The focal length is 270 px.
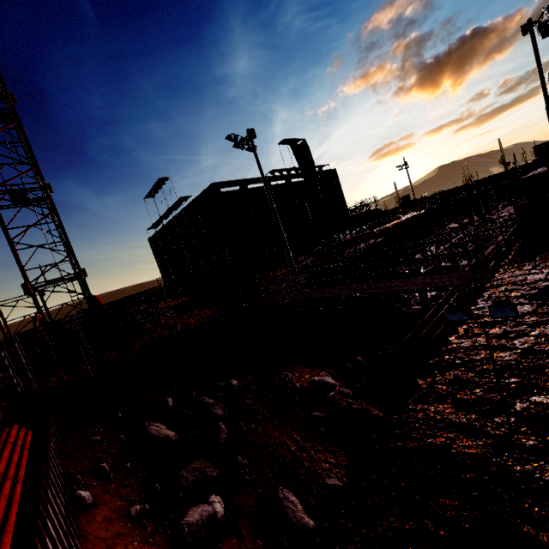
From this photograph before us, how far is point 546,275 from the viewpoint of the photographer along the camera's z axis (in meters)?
6.62

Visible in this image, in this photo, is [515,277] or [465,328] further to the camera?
[515,277]

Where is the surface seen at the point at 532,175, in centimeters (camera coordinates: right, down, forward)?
(855, -329, 911)

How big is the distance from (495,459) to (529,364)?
188cm

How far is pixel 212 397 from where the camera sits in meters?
12.8

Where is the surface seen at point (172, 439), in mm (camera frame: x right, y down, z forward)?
(-3573, 5804, 9648)

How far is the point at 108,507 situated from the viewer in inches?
290

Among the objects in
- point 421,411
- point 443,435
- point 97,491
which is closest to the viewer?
point 443,435

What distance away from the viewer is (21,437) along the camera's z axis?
6.16 meters

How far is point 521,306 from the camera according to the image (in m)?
5.65

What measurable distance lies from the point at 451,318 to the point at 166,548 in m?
8.68

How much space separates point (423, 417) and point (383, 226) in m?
46.9

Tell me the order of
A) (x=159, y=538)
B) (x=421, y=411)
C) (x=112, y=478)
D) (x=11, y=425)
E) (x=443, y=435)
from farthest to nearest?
(x=112, y=478)
(x=159, y=538)
(x=11, y=425)
(x=421, y=411)
(x=443, y=435)

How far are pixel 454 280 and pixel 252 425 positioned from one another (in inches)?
367

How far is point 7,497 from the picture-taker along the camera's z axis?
13.4ft

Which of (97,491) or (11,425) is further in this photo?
(97,491)

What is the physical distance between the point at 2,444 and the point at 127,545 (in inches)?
147

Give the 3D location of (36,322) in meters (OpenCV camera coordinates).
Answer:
(-12.11, 2.42, 13.96)

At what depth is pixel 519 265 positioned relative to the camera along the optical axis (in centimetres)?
793

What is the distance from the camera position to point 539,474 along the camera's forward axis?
2539 millimetres

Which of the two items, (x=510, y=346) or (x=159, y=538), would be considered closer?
(x=510, y=346)

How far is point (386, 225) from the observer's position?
47.9m

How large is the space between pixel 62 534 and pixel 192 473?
4.22m
